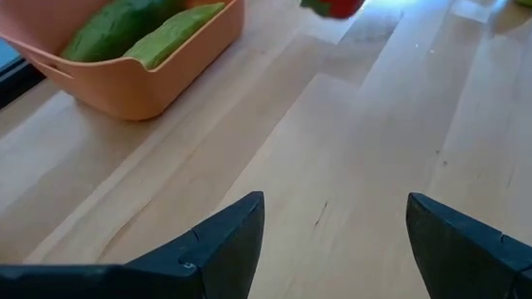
The lateral correction needed for the green cucumber at pixel 133,16 is to the left.
